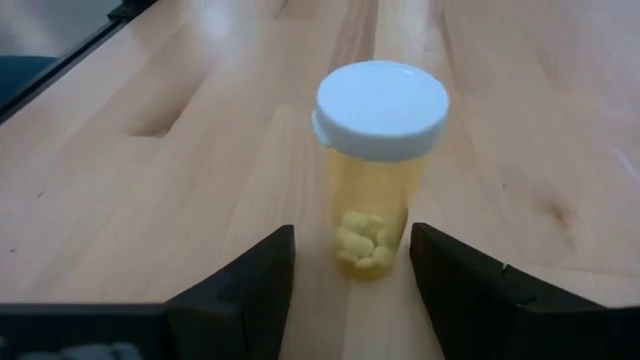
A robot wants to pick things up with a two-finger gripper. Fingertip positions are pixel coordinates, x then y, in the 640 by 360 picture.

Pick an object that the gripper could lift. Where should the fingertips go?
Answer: [[282, 182], [463, 205]]

